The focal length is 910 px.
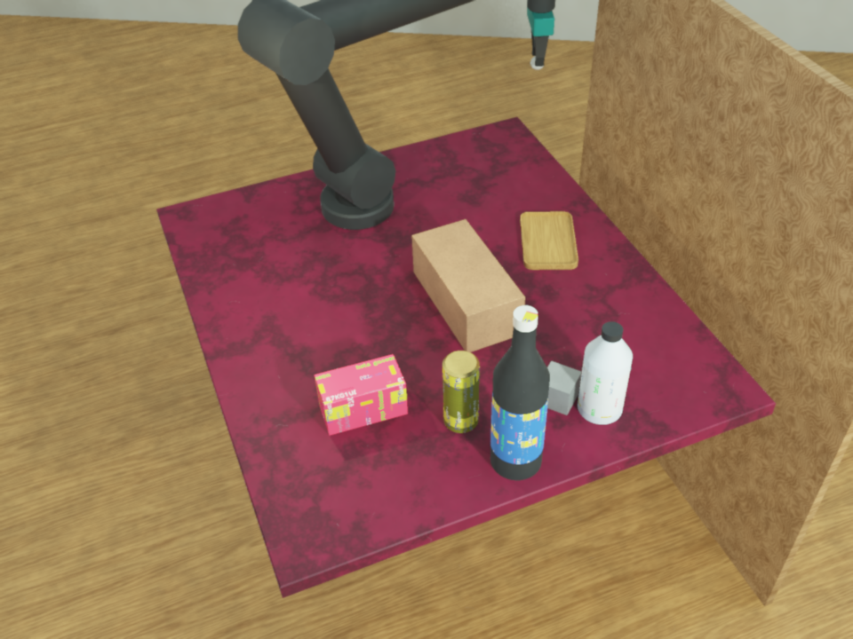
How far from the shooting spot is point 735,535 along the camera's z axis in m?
2.02

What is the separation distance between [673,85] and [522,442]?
2.796 feet

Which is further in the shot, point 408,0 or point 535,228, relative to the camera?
point 535,228

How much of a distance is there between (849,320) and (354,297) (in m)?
0.82

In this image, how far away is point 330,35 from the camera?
4.736 ft

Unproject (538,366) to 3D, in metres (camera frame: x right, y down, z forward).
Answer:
(0.145, 0.062, 1.186)

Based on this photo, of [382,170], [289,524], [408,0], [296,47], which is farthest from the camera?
[382,170]

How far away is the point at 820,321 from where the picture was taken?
1.54 m

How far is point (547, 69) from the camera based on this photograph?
3637 millimetres

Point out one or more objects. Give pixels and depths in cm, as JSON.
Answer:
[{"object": "tray", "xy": [548, 240], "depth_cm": 169.9}]

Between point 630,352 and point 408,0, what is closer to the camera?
point 630,352

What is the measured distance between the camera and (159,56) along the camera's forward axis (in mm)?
3805

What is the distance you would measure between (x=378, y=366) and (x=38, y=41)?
3.26 m

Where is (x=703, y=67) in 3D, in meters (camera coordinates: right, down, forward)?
(0.497, -0.454, 1.640)

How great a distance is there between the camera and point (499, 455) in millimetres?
1300

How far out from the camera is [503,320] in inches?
58.60

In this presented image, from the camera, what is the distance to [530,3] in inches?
71.83

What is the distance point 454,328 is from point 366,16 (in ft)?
1.75
